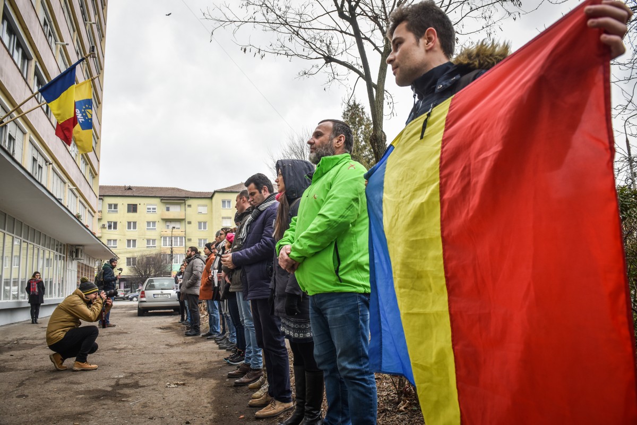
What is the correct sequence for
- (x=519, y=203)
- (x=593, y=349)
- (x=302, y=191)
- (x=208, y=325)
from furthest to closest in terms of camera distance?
(x=208, y=325)
(x=302, y=191)
(x=519, y=203)
(x=593, y=349)

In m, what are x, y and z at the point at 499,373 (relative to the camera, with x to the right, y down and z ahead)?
(0.62, 0.55, 1.56)

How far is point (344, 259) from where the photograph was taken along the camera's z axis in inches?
123

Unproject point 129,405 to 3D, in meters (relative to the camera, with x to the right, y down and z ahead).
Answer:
(-2.10, 2.14, 5.04)

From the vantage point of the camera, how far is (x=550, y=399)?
1.38 m

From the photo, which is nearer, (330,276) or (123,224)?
(330,276)

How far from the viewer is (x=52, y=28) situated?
20.6 m

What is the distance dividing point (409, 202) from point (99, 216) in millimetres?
77178

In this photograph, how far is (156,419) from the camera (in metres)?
4.48

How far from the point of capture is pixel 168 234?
75625 mm

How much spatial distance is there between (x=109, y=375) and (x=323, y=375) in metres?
4.49

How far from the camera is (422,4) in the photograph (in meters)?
2.40

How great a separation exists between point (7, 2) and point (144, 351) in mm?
12107

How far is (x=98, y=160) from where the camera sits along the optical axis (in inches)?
1534

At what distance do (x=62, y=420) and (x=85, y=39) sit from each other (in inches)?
1169

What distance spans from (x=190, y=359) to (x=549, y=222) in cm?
768

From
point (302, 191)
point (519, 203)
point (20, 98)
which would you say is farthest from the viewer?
point (20, 98)

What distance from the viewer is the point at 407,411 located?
3879 millimetres

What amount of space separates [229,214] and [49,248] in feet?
170

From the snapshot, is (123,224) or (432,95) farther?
(123,224)

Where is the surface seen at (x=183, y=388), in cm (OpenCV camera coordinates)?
(-174, 226, 584)

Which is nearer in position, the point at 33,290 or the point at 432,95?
the point at 432,95

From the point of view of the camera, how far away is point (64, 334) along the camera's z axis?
6.96 metres
